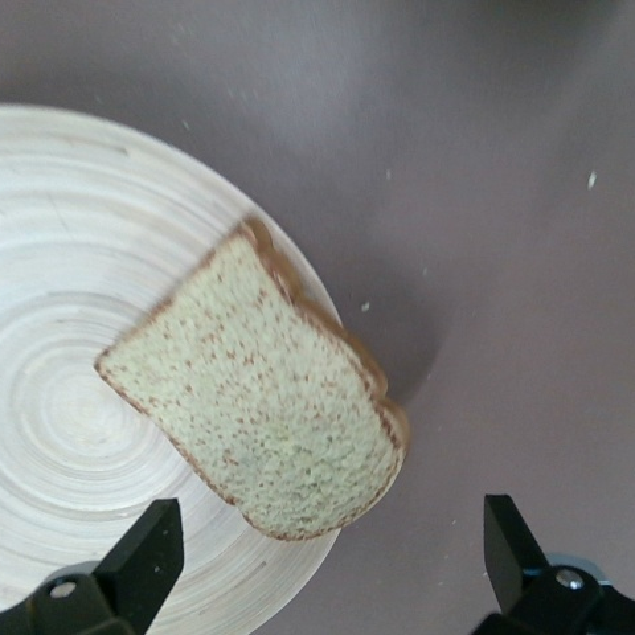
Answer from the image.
Question: The distance from the gripper fingertips to the plate at x=74, y=217 is what?
A: 19 centimetres B: 11 centimetres
Answer: A

Question: How far to the side of the end effector does the bread at x=255, y=384 lie?
A: 4 centimetres right B: 4 centimetres left
Answer: B

Question: camera image wise should i go up or down to be aiming at the bread at x=255, y=384
A: up B: down
Answer: A

